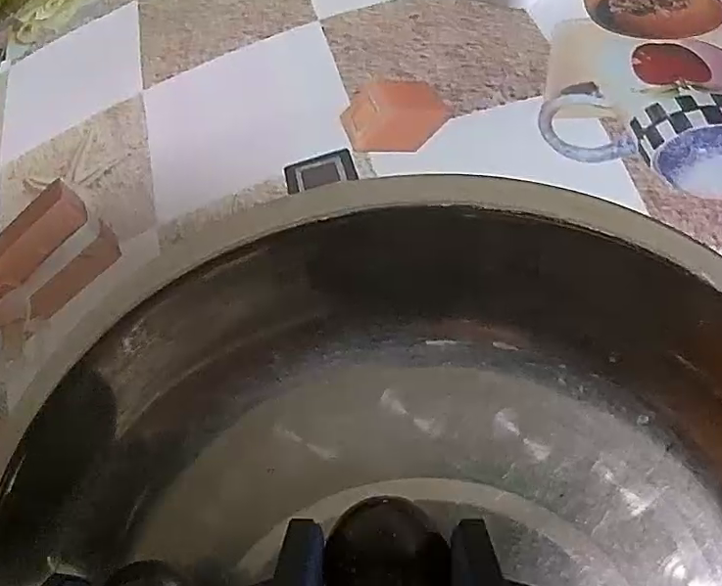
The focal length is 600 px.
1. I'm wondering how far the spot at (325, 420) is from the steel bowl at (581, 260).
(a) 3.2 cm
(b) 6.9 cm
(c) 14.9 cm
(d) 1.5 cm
(b) 6.9 cm
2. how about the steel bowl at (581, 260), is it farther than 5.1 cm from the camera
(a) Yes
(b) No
(a) Yes
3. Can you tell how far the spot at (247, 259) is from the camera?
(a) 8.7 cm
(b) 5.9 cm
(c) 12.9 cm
(c) 12.9 cm
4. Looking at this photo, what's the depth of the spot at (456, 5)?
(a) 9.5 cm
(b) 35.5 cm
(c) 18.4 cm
(c) 18.4 cm
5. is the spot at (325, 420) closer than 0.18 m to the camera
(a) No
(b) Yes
(b) Yes
